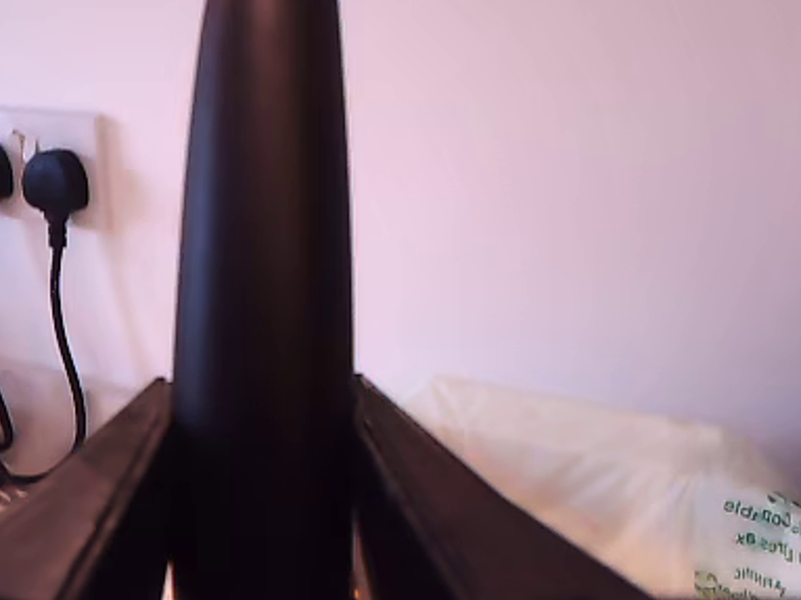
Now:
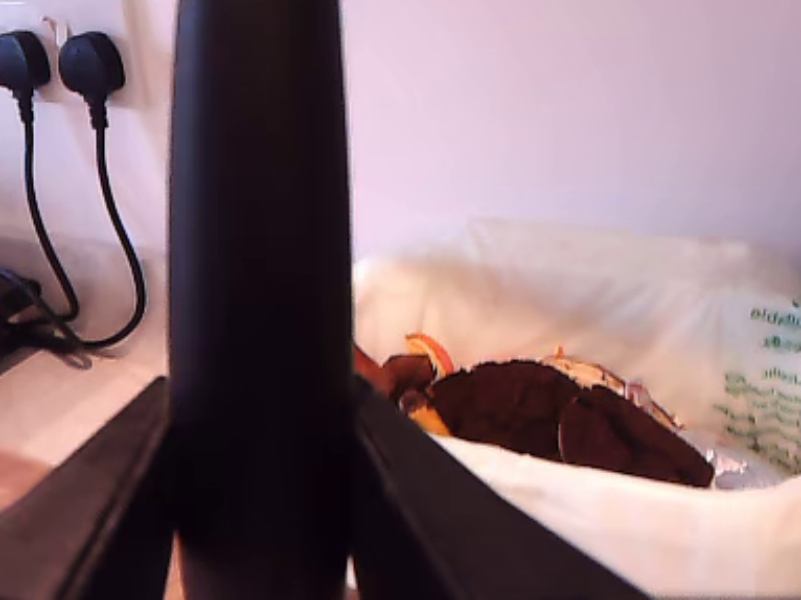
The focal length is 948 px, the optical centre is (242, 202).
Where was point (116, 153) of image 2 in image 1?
[71, 275]
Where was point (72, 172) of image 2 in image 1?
[23, 291]
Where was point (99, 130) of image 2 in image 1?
[56, 249]
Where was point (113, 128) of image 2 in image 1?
[72, 249]
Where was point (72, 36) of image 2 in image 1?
[39, 151]
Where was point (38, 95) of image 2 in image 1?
out of view
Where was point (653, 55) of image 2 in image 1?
[627, 224]
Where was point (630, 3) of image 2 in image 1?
[605, 169]
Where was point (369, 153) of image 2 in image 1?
hidden
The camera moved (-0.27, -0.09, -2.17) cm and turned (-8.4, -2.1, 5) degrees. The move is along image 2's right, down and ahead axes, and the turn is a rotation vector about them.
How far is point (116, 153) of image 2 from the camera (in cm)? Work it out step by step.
Same point in image 1: (71, 275)
Lens distortion: small
Corrected for the turn = (71, 275) rotated by (8.4, 2.1, -5) degrees = (108, 149)
Parallax in x = 108 − 116 = -8 px, too small to triangulate
Depth by eye ≈ 74.2 cm
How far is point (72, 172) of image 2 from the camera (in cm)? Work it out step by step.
Same point in image 1: (23, 291)
Lens distortion: small
Corrected for the turn = (23, 291) rotated by (8.4, 2.1, -5) degrees = (63, 169)
Parallax in x = 63 − 72 = -9 px, too small to triangulate
Depth by eye ≈ 77.3 cm
